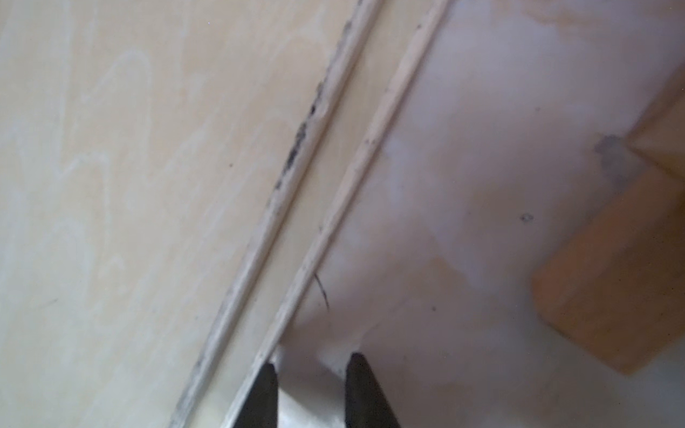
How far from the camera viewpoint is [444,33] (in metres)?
0.085

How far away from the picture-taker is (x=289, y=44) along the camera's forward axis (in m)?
0.085

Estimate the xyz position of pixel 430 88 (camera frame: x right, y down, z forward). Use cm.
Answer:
(2.1, -2.8, 8.8)

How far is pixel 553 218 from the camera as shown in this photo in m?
0.090

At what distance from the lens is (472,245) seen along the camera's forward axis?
93 mm

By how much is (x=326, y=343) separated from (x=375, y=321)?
0.014m

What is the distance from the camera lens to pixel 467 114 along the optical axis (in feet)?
0.290

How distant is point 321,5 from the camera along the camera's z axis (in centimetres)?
8.4

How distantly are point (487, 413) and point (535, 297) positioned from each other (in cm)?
3.2

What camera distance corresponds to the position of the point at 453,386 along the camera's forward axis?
0.099 meters

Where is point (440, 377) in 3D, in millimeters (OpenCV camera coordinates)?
(24, 38, 99)

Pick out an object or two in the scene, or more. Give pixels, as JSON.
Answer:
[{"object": "wooden easel leg", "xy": [678, 228]}]

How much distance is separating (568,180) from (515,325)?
34mm

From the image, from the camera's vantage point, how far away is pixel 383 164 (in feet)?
0.301

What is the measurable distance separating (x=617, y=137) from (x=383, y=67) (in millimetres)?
53
